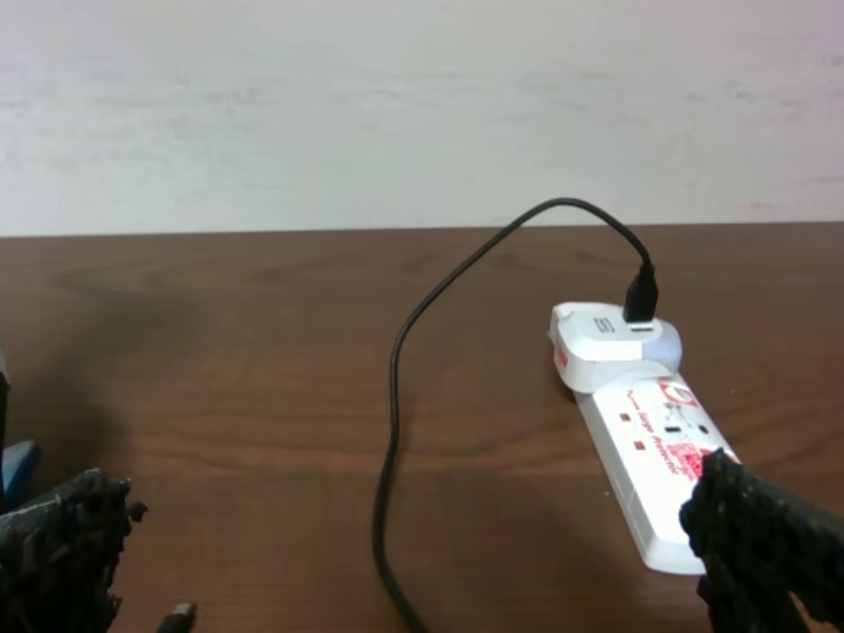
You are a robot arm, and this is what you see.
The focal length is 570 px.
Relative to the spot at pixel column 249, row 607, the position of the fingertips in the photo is higher.
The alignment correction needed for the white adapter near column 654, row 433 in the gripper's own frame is 13.6 centimetres right and 11.0 centimetres down.
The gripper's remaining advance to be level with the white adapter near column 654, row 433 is 17.5 centimetres.
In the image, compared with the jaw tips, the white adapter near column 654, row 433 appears higher.
